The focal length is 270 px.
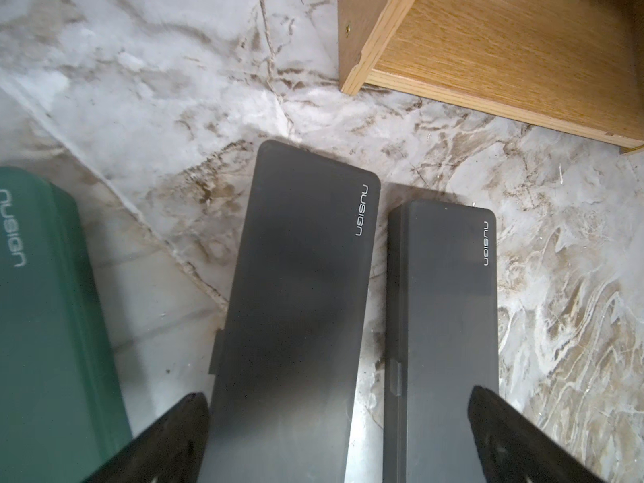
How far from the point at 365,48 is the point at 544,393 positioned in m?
0.269

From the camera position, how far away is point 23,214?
10.9cm

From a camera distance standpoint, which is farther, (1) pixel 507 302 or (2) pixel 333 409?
(1) pixel 507 302

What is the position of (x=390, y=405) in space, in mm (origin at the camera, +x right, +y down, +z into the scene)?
(41, 91, 156)

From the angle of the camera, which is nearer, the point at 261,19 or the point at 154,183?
the point at 154,183

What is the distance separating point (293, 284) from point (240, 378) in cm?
4.5

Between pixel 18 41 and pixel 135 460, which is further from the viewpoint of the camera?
pixel 18 41

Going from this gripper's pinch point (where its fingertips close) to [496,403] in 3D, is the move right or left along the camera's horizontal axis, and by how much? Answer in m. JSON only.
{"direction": "right", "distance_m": 0.047}

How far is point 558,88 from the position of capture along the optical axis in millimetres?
211

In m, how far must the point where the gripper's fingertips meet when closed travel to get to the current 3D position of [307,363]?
0.039

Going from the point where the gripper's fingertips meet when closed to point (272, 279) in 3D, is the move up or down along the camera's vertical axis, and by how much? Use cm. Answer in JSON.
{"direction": "up", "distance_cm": 3.7}

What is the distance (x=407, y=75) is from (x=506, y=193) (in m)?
0.123

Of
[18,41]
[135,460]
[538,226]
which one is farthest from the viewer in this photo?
[538,226]

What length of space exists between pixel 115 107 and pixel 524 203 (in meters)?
0.284

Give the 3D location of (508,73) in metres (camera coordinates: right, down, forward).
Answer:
(0.138, -0.116, 0.196)

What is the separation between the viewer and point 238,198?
0.156m

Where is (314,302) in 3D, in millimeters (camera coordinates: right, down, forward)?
(-3, 29, 134)

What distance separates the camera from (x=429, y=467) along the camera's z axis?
0.142 m

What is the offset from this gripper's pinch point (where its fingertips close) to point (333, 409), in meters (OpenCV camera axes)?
(-0.001, 0.024, 0.038)

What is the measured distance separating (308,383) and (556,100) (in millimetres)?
271

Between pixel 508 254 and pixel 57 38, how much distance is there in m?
0.300

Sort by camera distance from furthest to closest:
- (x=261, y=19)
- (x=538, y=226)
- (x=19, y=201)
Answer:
(x=538, y=226), (x=261, y=19), (x=19, y=201)

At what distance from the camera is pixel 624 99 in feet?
0.781

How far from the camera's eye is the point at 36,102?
136mm

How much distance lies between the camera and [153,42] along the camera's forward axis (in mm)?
152

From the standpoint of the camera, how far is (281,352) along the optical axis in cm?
12.7

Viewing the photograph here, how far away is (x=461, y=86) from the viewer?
18.1cm
